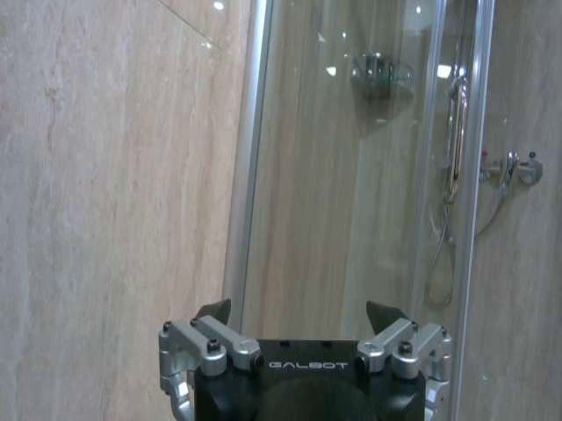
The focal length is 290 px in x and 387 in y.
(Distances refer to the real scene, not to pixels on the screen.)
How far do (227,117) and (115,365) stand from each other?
410 millimetres

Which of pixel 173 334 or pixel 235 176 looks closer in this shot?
pixel 173 334

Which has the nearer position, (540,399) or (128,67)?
(128,67)

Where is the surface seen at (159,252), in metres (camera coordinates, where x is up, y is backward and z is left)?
(-0.054, -0.509, 0.226)

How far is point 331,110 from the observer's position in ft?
1.906

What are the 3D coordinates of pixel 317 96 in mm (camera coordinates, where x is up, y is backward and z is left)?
(183, -600, -68)

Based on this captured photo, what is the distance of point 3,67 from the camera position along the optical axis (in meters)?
0.325

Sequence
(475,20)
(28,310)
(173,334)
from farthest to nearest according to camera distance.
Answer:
(475,20) > (28,310) > (173,334)

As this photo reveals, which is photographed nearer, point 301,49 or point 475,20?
point 475,20

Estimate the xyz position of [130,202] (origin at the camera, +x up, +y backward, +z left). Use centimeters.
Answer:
(1.2, -45.8, 25.0)

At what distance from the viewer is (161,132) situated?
0.492m

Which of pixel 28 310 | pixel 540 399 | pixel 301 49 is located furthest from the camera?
pixel 540 399

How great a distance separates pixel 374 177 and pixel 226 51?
36.7cm

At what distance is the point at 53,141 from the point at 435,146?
564mm

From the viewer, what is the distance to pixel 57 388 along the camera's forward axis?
394 mm

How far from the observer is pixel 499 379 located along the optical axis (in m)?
1.074

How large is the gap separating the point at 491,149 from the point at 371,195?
91.9 cm

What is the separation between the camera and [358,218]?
1.772ft

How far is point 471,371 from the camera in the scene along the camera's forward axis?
44.03 inches

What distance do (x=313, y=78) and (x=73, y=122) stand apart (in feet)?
1.416

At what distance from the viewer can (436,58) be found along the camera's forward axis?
486 mm

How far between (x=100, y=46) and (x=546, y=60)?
142.4 centimetres

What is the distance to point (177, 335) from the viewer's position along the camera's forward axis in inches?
5.78
